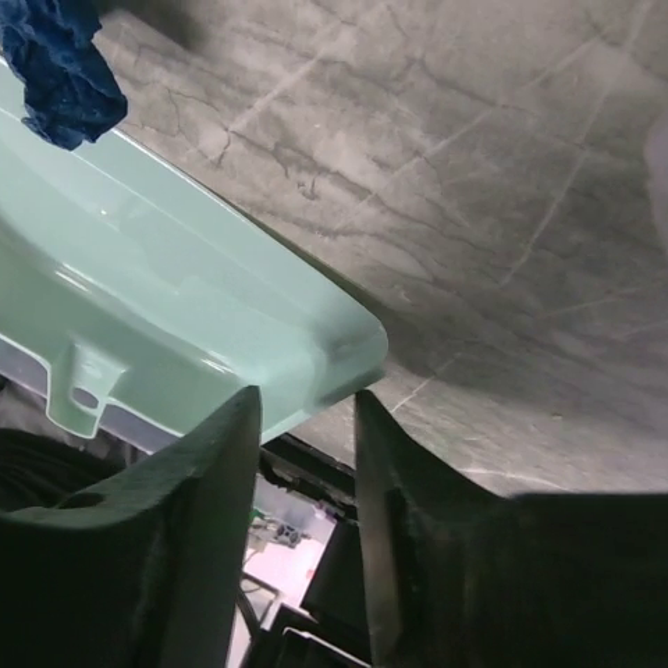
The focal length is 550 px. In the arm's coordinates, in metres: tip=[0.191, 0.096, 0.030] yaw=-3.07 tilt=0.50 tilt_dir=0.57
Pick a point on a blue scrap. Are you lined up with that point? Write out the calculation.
Blue scrap: at (74, 103)
Going straight down, the gripper lands at: (330, 351)
Gap right in the image ≈ -0.036 m
Gap up in the image ≈ 0.084 m
Image right, in the arm's axes = (cos(yaw), sin(yaw)) = (cos(-3.07), sin(-3.07)) = (-0.997, -0.072)
Image up, in the arm's axes = (-sin(yaw), cos(yaw)) = (0.072, -0.997)
Move = gap right · image right + gap up · image up = -0.036 · (-0.997, -0.072) + 0.084 · (0.072, -0.997) = (0.042, -0.081) m
Target = tip + move = (0.191, 0.096) + (0.042, -0.081) = (0.233, 0.015) m
Length of the move = √(0.042² + (-0.081)²) = 0.091 m
Lined up (within 0.02 m)? 0.091 ≥ 0.02, so no
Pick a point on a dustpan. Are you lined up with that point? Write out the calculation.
Dustpan: at (155, 305)
Going straight down, the gripper lands at: (330, 351)
Gap right in the image ≈ -0.070 m
Gap up in the image ≈ -0.029 m (measured in the arm's xy plane; from this camera angle, the point appears above the landing spot)
Image right, in the arm's axes = (cos(yaw), sin(yaw)) = (cos(-3.07), sin(-3.07)) = (-0.997, -0.072)
Image up, in the arm's axes = (-sin(yaw), cos(yaw)) = (0.072, -0.997)
Move = gap right · image right + gap up · image up = -0.070 · (-0.997, -0.072) + (-0.029) · (0.072, -0.997) = (0.068, 0.034) m
Target = tip + move = (0.191, 0.096) + (0.068, 0.034) = (0.259, 0.130) m
Length of the move = √(0.068² + 0.034²) = 0.076 m
Lined up (within 0.02 m)? 0.076 ≥ 0.02, so no
